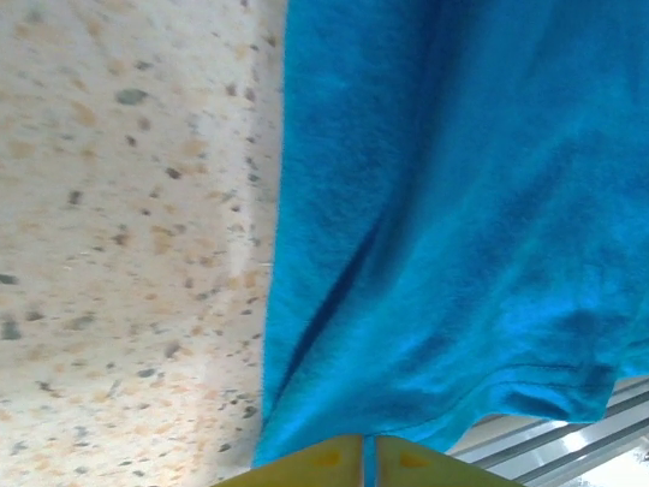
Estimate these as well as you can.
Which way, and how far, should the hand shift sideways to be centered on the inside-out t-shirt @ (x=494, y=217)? Close to 1.3 inches to the right.
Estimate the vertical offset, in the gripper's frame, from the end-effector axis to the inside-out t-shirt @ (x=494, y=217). You'd move 1.3 inches up.
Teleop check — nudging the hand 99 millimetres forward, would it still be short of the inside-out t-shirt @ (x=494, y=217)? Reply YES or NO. NO.
